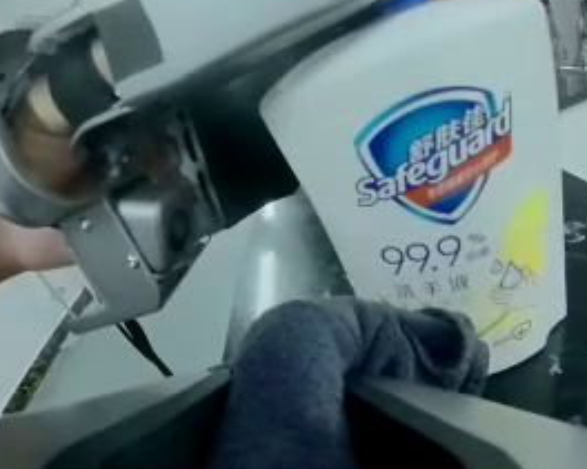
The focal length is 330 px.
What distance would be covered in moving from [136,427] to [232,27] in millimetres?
96

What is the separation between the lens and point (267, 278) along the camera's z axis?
0.927ft

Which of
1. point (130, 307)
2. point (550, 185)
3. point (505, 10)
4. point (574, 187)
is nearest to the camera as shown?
point (505, 10)

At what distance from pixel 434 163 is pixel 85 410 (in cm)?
11.1

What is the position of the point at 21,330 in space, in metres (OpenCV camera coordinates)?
(-1.400, 0.517, 1.438)

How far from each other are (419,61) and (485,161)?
0.035m

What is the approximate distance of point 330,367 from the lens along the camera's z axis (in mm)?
90

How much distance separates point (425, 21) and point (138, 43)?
74 millimetres

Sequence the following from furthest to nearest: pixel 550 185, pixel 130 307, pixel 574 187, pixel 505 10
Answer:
pixel 574 187, pixel 130 307, pixel 550 185, pixel 505 10

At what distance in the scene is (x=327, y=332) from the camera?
97mm

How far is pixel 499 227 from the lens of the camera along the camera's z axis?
9.8cm

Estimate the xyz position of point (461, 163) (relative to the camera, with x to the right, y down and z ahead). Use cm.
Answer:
(4.8, -2.0, 8.8)

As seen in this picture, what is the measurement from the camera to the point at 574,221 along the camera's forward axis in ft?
0.582

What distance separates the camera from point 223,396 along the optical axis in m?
0.090

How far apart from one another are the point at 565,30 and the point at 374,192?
0.469 metres

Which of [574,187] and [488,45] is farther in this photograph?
[574,187]

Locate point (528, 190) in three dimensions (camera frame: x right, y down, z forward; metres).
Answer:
(0.074, -0.013, 0.092)

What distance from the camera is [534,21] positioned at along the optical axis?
0.232 feet

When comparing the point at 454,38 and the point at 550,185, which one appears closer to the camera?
the point at 454,38

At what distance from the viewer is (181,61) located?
0.244 ft

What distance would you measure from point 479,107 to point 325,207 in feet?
0.177

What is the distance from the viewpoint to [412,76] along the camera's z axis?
0.077 metres

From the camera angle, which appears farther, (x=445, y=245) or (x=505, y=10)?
(x=445, y=245)
